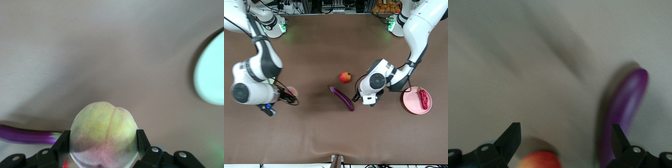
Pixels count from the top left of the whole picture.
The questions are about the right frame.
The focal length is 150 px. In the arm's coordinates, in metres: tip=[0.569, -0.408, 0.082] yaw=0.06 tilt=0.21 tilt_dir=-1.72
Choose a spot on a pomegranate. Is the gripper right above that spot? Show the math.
Pomegranate: at (541, 160)
Going straight down, the gripper lands at: (571, 97)
Gap right in the image ≈ -0.049 m
Gap up in the image ≈ -0.097 m
Image right, in the arm's axes = (cos(yaw), sin(yaw)) = (cos(0.06), sin(0.06)) = (0.998, 0.060)
Image up, in the arm's axes = (-sin(yaw), cos(yaw)) = (-0.060, 0.998)
Move = gap right × image right + gap up × image up = -0.049 × (0.998, 0.060) + (-0.097) × (-0.060, 0.998) = (-0.043, -0.100) m
New position = tip + move = (0.569, -0.408) + (-0.043, -0.100) = (0.526, -0.508) m
Length of the move = √((-0.043)² + (-0.100)²) = 0.109 m
Lined up (within 0.02 m)? 0.109 ≥ 0.02, so no
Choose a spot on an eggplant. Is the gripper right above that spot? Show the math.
Eggplant: at (625, 104)
Going straight down, the gripper lands at: (571, 97)
Gap right in the image ≈ 0.078 m
Gap up in the image ≈ 0.003 m
Image right, in the arm's axes = (cos(yaw), sin(yaw)) = (cos(0.06), sin(0.06)) = (0.998, 0.060)
Image up, in the arm's axes = (-sin(yaw), cos(yaw)) = (-0.060, 0.998)
Move = gap right × image right + gap up × image up = 0.078 × (0.998, 0.060) + 0.003 × (-0.060, 0.998) = (0.078, 0.008) m
New position = tip + move = (0.569, -0.408) + (0.078, 0.008) = (0.647, -0.400) m
Length of the move = √(0.078² + 0.008²) = 0.078 m
Lined up (within 0.02 m)? 0.078 ≥ 0.02, so no
